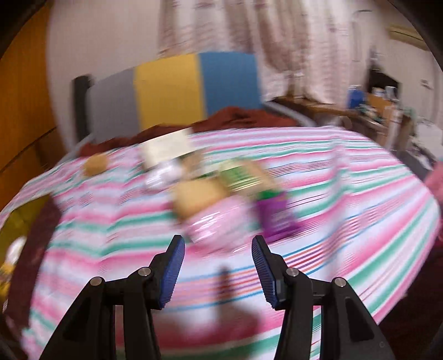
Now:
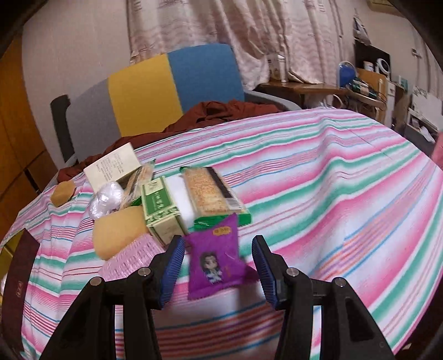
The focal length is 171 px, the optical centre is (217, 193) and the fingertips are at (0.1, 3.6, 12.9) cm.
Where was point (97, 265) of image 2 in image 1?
[160, 227]
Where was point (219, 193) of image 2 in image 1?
[263, 180]
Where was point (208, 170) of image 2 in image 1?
[252, 163]
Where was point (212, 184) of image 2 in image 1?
[257, 174]
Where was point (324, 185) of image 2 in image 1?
[334, 185]
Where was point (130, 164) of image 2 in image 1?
[183, 148]
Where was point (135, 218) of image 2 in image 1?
[215, 185]
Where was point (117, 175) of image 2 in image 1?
[173, 154]
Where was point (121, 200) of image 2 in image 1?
[182, 175]
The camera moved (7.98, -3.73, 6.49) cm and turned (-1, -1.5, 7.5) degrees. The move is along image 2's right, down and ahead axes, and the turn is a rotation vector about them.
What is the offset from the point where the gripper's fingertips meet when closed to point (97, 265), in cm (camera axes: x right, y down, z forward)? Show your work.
In image 1: (160, 227)
Lens distortion: too large to triangulate
Estimated depth ≈ 15.4 cm
Right of the camera ≈ -14.5 cm
Down from the camera ≈ 8.7 cm
Offset = (right, down, depth) - fingertips = (-14.5, 8.7, 15.4) - (0.1, 3.6, 12.9) = (-14.6, 5.1, 2.5) cm
Would the fingertips close on that exact spot? no
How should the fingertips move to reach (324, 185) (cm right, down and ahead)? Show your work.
In image 1: (334, 185)
Lens distortion: too large to triangulate
Estimated depth ≈ 17.9 cm
Right of the camera ≈ 13.2 cm
Down from the camera ≈ -1.0 cm
Offset = (right, down, depth) - fingertips = (13.2, -1.0, 17.9) - (0.1, 3.6, 12.9) = (13.1, -4.6, 5.0) cm
Would the fingertips close on that exact spot? no
